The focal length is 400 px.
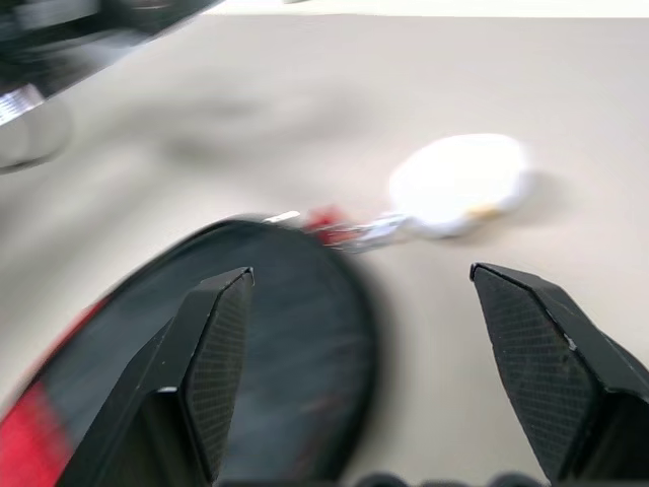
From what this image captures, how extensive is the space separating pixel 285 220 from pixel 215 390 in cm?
18.9

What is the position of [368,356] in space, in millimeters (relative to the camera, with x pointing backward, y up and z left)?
(-165, -46, -20)

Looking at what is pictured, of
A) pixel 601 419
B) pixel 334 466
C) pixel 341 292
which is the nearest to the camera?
pixel 601 419

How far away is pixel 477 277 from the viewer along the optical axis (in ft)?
0.342

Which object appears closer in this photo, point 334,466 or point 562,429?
point 562,429

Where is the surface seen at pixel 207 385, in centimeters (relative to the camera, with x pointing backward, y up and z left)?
(-6.9, -2.4, 1.9)

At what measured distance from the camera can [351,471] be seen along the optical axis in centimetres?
14.8

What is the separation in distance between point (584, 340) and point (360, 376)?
0.104 meters

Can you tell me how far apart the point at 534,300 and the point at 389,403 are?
0.099 metres

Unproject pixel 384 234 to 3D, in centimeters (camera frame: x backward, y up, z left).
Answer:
(-22.3, 0.5, -3.6)

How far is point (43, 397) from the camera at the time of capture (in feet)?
0.719

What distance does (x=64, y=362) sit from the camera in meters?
0.229

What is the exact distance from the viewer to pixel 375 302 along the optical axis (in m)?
0.190

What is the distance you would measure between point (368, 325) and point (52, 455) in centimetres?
16.8

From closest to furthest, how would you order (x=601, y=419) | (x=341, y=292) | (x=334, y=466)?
(x=601, y=419) → (x=334, y=466) → (x=341, y=292)

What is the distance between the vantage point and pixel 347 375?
0.161m

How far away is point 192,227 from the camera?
0.287m

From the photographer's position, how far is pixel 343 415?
15.0cm

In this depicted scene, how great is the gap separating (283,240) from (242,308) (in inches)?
5.13

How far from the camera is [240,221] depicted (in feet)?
0.812

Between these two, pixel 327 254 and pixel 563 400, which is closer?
pixel 563 400

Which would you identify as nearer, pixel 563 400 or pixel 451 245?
pixel 563 400

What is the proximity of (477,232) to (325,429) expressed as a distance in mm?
123
